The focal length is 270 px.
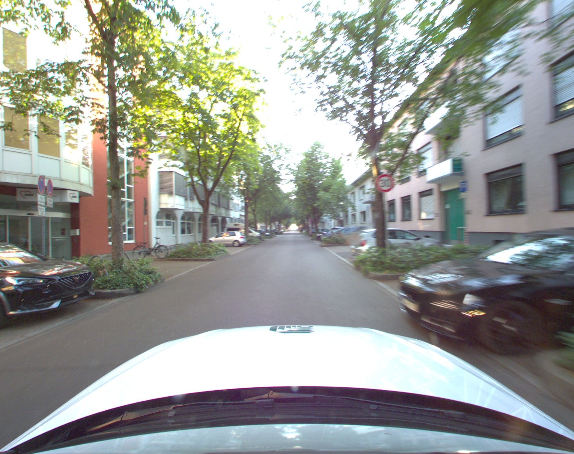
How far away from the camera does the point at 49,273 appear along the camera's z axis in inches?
197

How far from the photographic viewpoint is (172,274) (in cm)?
1003

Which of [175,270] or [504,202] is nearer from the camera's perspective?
[175,270]

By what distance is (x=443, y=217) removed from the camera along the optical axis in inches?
639

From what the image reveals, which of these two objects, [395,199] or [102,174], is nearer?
[102,174]

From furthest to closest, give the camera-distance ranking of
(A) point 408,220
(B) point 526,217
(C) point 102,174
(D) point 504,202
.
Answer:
(A) point 408,220
(C) point 102,174
(D) point 504,202
(B) point 526,217

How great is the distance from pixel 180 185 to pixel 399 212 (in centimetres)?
1870

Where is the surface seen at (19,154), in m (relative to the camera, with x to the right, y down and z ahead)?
(-10.04, -2.69, 9.97)

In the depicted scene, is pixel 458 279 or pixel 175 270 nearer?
pixel 458 279

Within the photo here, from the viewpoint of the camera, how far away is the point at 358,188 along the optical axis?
121 feet

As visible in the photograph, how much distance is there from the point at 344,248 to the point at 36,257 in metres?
16.3

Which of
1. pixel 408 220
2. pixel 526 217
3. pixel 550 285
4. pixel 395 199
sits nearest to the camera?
pixel 550 285

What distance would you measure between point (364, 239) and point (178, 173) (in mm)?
17177

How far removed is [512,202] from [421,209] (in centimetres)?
583

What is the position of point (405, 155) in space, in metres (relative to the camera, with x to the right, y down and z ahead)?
(3.80, -2.27, 8.52)

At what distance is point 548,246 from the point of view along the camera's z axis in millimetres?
4645

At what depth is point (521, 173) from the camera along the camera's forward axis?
34.3 ft

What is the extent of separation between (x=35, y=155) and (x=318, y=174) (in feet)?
83.3

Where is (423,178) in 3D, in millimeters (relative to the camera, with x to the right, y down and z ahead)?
(9333, -3314, 18119)

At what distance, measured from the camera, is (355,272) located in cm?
920

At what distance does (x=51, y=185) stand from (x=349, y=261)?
11.5 metres

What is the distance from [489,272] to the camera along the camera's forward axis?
11.6 ft

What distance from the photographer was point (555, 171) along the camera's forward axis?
907 cm
